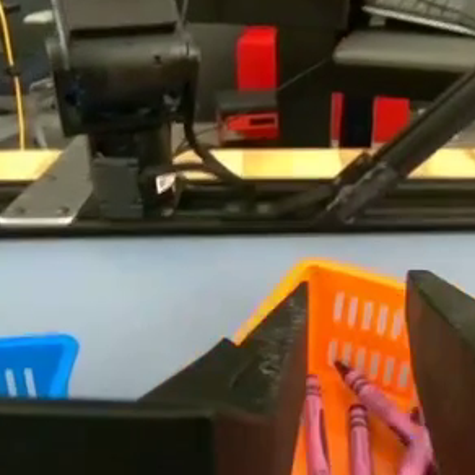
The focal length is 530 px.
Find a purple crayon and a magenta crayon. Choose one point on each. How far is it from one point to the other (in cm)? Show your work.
Purple crayon: pixel (374, 400), depth ≈ 22.8 cm
Magenta crayon: pixel (363, 457), depth ≈ 20.9 cm
Gap in the image plane ≈ 1.7 cm
Depth gap = 22.8 - 20.9 = 1.9 cm
Straight-line distance = √(gap in the image plane² + depth gap²) = √(1.7² + 1.9²) = 2.5 cm
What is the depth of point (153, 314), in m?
0.288
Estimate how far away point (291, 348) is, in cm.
7.5
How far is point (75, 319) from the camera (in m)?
0.283
